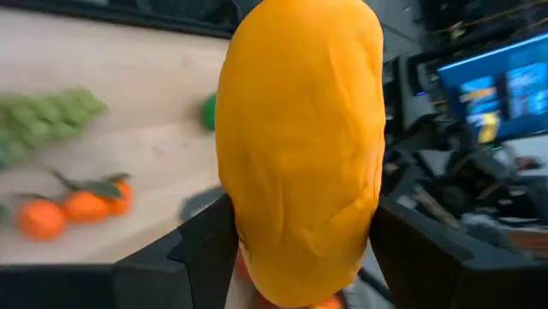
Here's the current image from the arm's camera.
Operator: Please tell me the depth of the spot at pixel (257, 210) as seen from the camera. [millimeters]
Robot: Approximately 88 mm.
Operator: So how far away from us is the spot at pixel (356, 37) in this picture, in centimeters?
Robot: It's about 7.3 cm away.
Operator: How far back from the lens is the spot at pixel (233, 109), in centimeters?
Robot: I'd say 8.1 cm.
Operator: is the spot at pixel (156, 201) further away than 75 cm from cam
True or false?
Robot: false
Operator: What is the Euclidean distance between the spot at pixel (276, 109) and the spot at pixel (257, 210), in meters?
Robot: They're about 0.032 m apart.
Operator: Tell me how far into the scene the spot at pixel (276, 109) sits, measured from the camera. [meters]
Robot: Roughly 0.076 m from the viewpoint.
